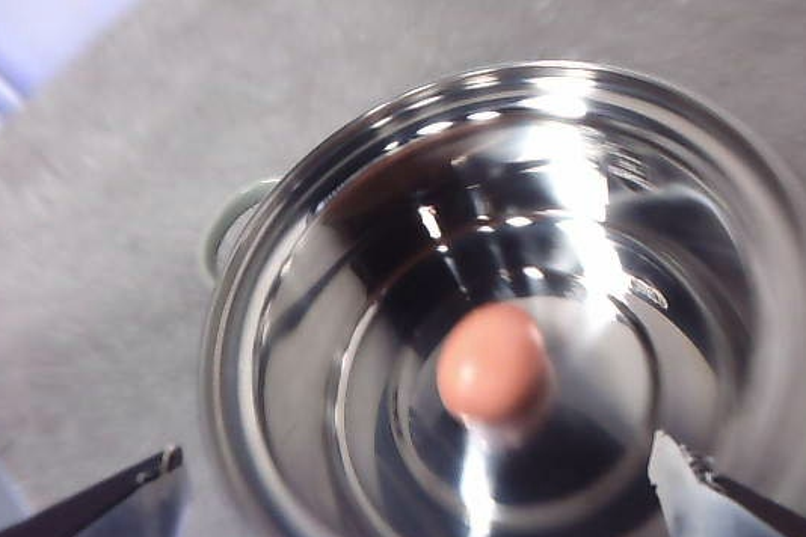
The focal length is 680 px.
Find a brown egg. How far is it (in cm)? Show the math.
Position in the image: (492, 367)
Endpoints: (492, 303), (492, 424)
Size in the image = 424 - 303 = 121 px
Real size ≈ 5.5 cm
Depth = focal length * real size / size in the image = 680 * 5.5 / 121 = 30.9 cm
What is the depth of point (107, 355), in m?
0.488
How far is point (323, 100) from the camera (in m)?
0.546
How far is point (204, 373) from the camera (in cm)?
28.6
